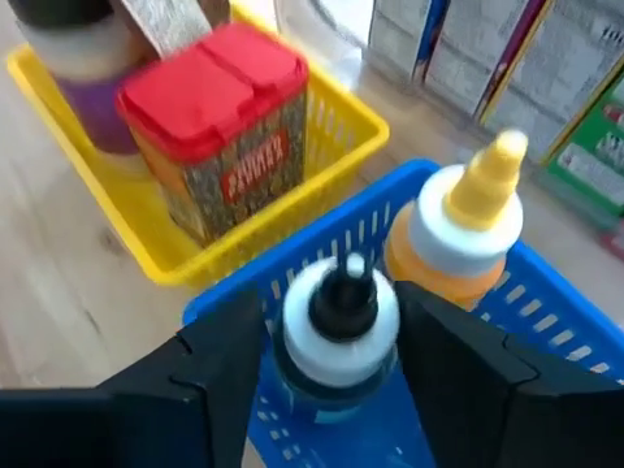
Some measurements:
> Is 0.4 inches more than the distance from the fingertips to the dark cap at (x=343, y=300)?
no
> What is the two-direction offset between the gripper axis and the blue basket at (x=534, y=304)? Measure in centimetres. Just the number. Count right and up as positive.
[7.6, -2.3]
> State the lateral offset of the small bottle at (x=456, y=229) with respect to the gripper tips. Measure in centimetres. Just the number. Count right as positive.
2.9
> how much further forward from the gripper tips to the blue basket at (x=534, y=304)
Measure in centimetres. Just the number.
3.9
